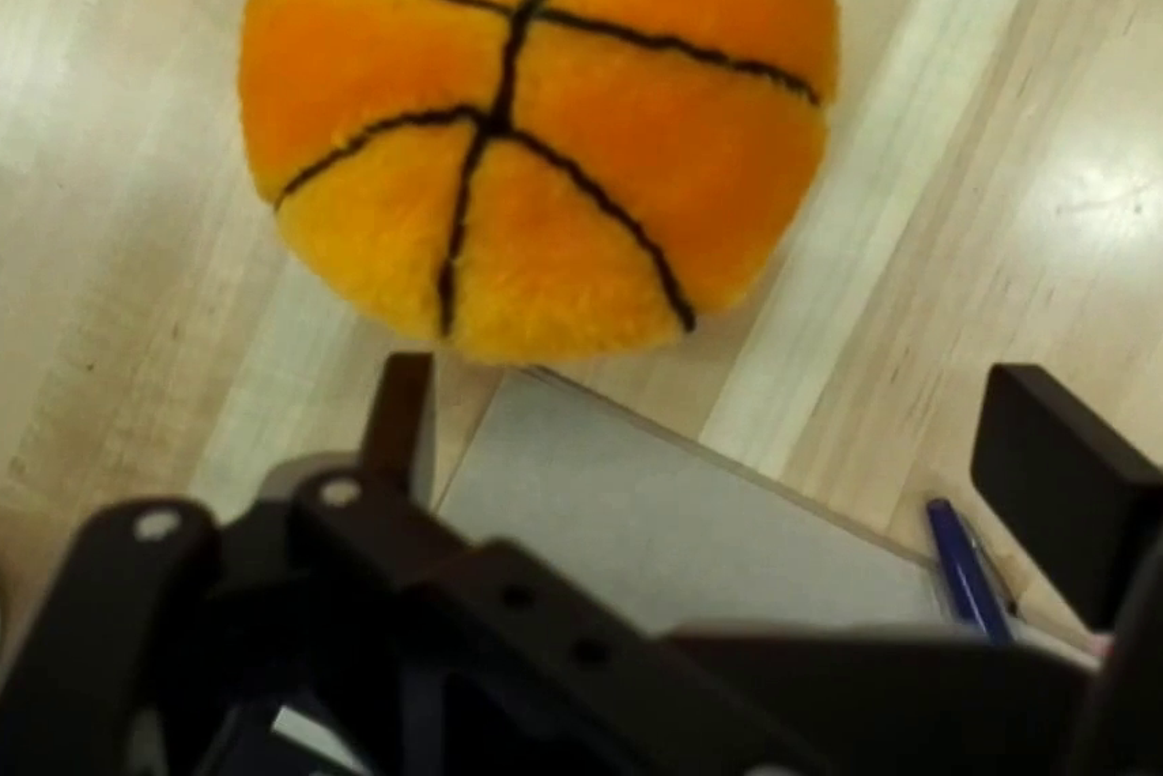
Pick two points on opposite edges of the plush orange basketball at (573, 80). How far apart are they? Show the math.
True span ~ 12.3 cm
Edge pixels: (238, 80), (837, 80)
Span in the image = 837 - 238 = 599 px
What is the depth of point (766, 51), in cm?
18.9
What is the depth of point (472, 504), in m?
0.292
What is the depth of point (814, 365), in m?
0.286
